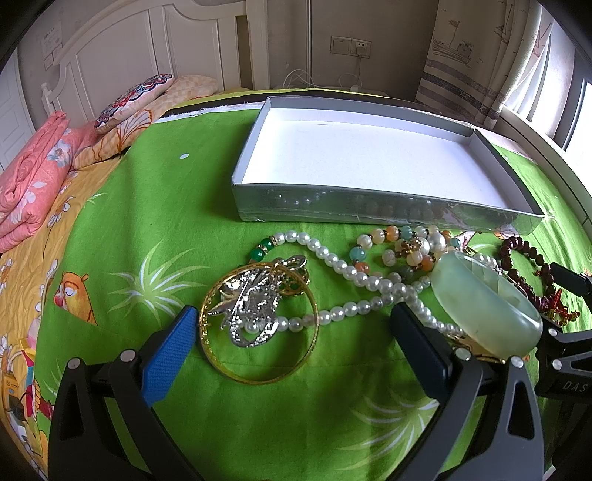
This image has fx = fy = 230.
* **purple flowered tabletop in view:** No.
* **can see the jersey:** No.
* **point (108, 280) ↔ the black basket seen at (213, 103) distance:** Black basket not visible.
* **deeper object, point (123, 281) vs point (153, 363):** Point (123, 281).
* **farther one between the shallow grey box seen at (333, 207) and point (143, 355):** The shallow grey box seen at (333, 207).
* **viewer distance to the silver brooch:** 10.7 cm.
